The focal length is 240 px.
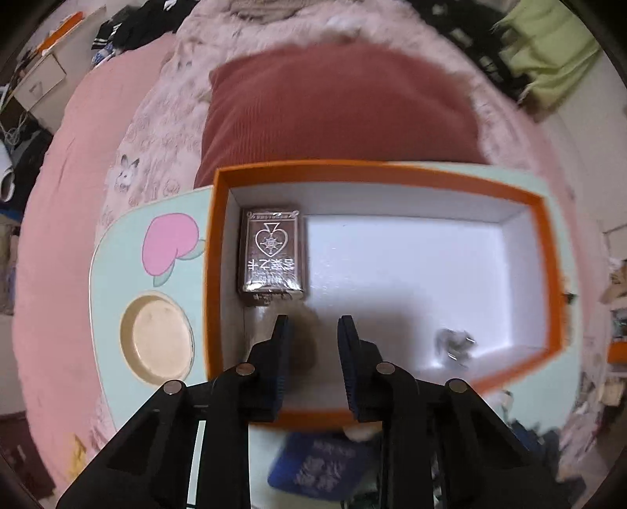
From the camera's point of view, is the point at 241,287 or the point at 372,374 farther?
the point at 241,287

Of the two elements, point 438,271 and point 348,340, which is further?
point 438,271

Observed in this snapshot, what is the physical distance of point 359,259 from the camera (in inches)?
5.98

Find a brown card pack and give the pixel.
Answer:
(272, 251)

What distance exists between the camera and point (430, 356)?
140 millimetres

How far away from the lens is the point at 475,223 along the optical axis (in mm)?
158

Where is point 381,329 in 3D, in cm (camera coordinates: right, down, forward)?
(4.2, 4.2, 14.3)

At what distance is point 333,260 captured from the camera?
15.1 centimetres

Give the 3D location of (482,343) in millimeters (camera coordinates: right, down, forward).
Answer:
(126, 61, 141)

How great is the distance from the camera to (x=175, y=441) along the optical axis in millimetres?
46

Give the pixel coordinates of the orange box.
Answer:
[392,168]

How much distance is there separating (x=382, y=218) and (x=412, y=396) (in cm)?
12.0

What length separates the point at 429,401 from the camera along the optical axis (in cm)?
6.2

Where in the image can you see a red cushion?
(333, 106)

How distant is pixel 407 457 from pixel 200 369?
0.146 meters

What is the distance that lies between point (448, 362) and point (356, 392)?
0.351 feet

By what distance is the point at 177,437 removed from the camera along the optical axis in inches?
1.88

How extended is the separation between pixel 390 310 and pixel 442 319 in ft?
0.131

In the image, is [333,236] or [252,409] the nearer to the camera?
[252,409]

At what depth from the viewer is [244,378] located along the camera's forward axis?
0.071 metres
